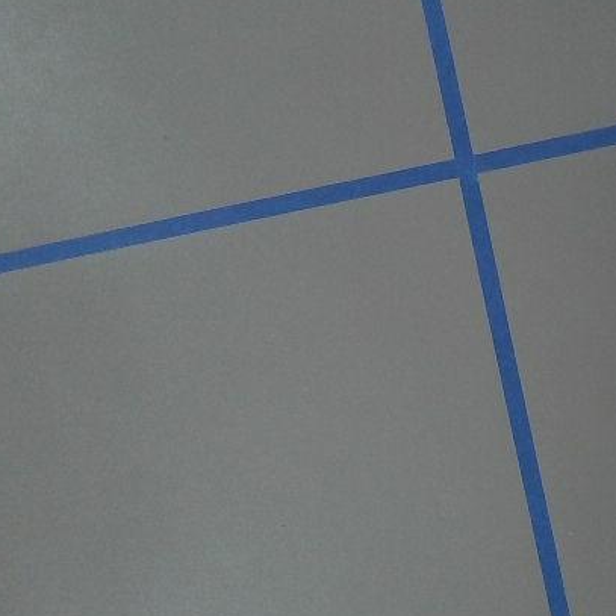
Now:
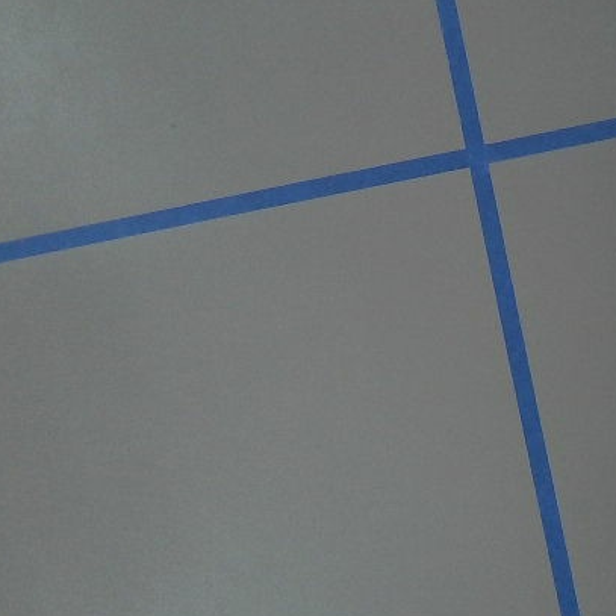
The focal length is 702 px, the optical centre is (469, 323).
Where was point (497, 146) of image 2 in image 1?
[485, 156]
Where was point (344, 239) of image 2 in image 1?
[335, 249]
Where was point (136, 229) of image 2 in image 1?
[130, 240]
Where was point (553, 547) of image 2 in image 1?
[543, 553]
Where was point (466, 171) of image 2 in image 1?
[455, 182]
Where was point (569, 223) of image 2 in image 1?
[558, 232]
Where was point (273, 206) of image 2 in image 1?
[264, 217]
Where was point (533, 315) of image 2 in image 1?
[522, 323]
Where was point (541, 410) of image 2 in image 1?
[530, 418]
